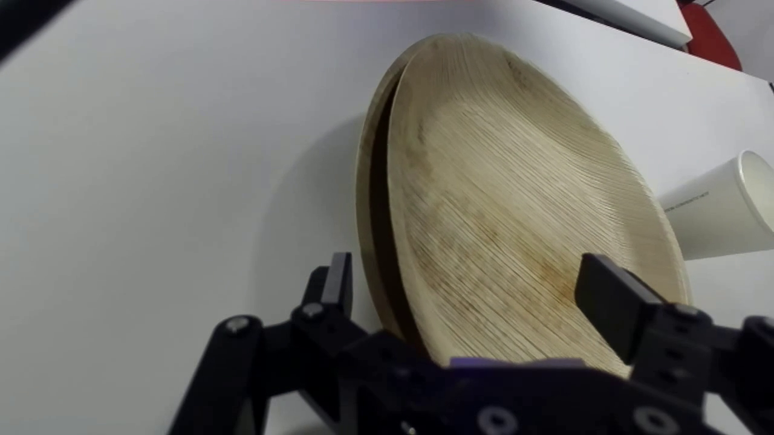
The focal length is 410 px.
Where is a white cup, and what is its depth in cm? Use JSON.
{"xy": [718, 207], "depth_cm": 29.5}
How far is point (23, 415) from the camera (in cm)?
14.1
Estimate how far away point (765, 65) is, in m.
1.97
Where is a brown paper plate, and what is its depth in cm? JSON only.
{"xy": [504, 191], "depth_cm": 25.3}
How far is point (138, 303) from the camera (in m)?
0.17
